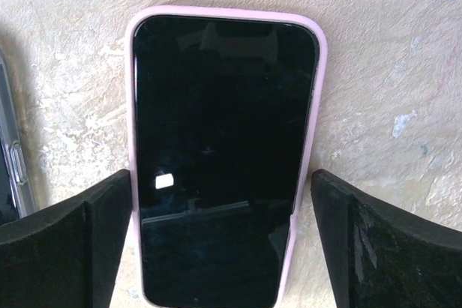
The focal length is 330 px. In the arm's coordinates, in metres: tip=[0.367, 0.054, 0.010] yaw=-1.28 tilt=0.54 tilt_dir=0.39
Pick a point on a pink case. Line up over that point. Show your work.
Pink case: pixel (224, 153)
Spot straight below the gripper: (222, 176)
Gap right in the picture ≈ 0.001 m
Gap up in the picture ≈ 0.014 m
Picture right, in the arm's axes = (cos(yaw), sin(yaw)) = (cos(-1.28), sin(-1.28)) = (0.287, -0.958)
Picture up, in the arm's axes = (-sin(yaw), cos(yaw)) = (0.958, 0.287)
Move = gap right × picture right + gap up × picture up = 0.001 × (0.287, -0.958) + 0.014 × (0.958, 0.287) = (0.014, 0.003) m
New position = tip + move = (0.367, 0.054) + (0.014, 0.003) = (0.381, 0.057) m
Length of the move = √(0.014² + 0.003²) = 0.014 m
Lined up before the move (within 0.02 m)? 0.014 < 0.02, so yes
